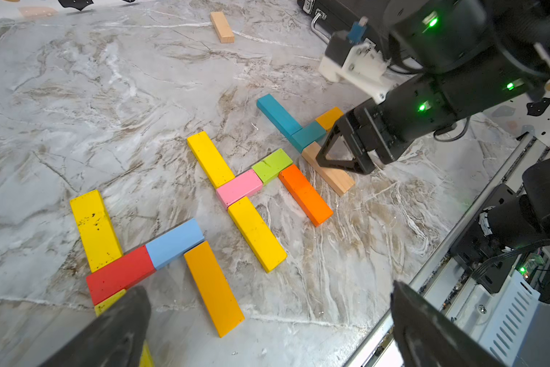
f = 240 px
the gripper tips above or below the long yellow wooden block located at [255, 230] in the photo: below
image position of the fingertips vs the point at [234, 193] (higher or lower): lower
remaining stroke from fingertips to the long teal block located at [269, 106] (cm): 35.6
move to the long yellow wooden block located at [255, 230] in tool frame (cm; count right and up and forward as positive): -1.7, -12.6, 17.3
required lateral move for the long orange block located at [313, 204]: right
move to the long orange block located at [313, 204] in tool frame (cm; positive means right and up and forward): 6.2, -12.1, 21.5
